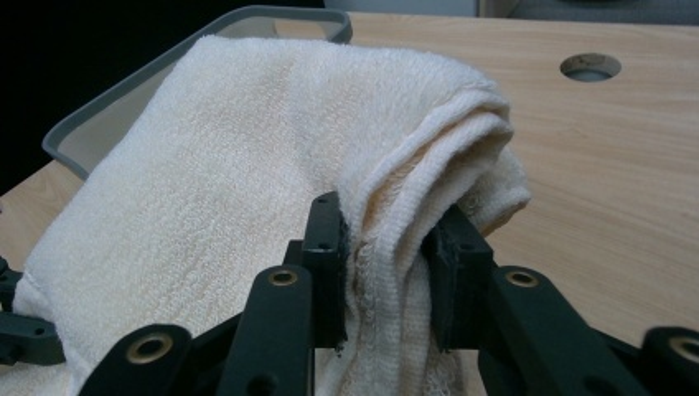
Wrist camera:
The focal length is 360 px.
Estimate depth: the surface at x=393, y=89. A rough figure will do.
around 8 cm
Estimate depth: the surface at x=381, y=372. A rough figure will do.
around 8 cm
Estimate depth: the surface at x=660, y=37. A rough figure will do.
around 34 cm
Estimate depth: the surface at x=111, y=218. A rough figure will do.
around 12 cm
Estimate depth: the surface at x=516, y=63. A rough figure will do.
around 37 cm
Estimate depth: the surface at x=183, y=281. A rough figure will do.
around 10 cm
